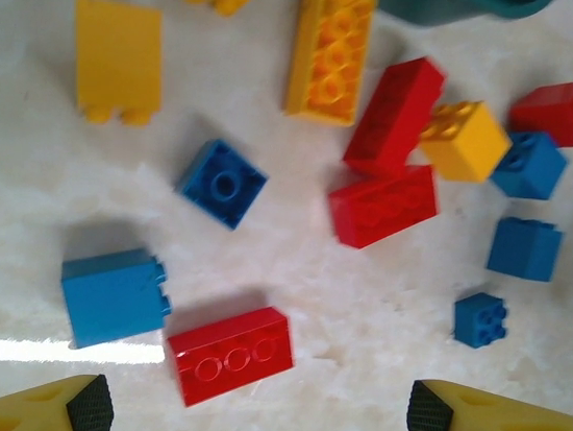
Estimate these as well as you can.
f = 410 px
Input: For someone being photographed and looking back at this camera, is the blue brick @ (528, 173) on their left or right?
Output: left
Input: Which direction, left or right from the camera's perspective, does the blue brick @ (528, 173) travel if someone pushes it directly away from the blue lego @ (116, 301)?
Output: right
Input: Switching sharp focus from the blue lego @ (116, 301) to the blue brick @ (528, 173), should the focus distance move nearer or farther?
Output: farther
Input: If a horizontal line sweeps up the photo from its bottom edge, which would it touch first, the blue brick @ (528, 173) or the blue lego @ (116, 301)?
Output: the blue lego
